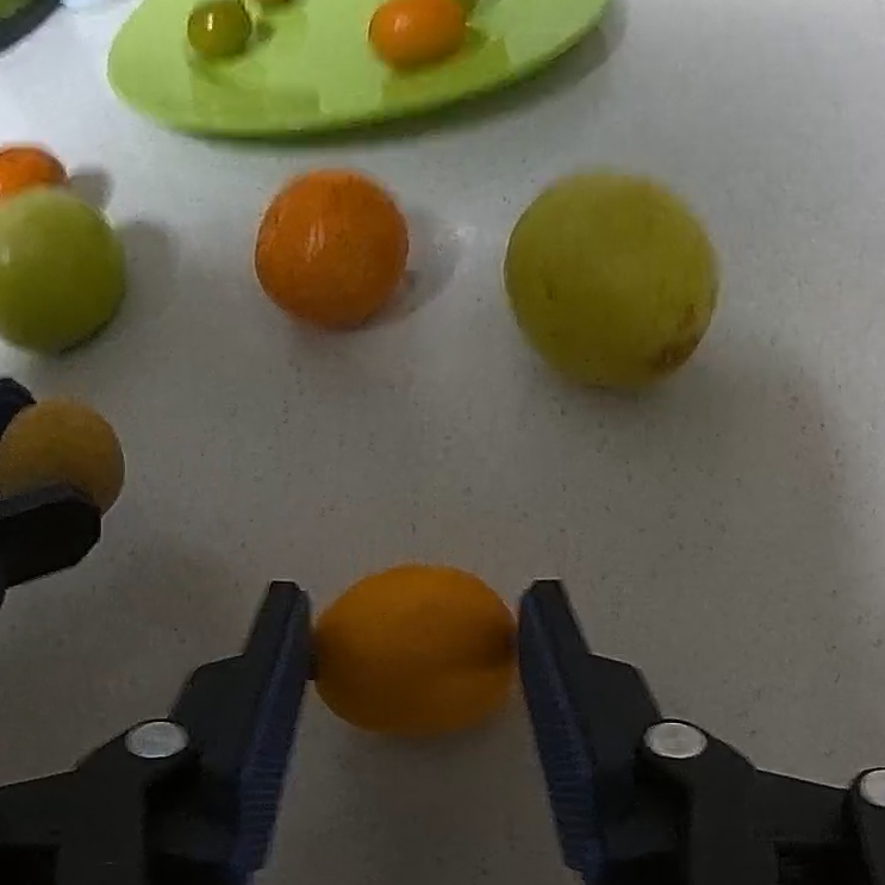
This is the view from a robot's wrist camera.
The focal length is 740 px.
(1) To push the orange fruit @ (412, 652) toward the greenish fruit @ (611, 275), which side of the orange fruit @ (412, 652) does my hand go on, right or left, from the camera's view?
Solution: Left.
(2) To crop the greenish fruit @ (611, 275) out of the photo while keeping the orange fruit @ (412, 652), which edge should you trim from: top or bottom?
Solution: Top.
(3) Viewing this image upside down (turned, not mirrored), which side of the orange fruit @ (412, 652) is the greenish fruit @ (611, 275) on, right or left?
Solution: Left.
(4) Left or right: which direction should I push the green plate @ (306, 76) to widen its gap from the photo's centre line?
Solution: Left.
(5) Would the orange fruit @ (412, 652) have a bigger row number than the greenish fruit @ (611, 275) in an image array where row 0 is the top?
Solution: Yes.
